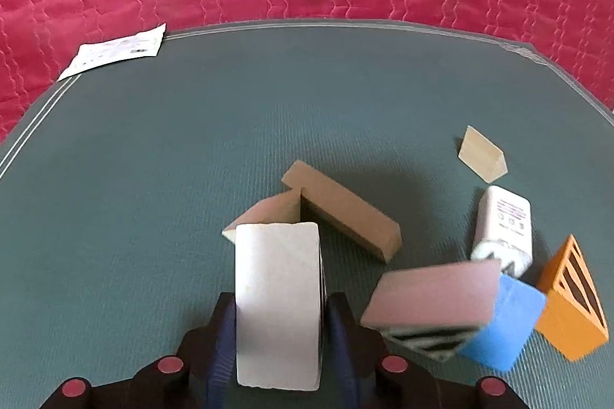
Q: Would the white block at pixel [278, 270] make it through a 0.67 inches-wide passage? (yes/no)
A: No.
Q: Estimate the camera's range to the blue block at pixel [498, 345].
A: 4.4 inches.
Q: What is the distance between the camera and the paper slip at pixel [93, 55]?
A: 14.5 inches.
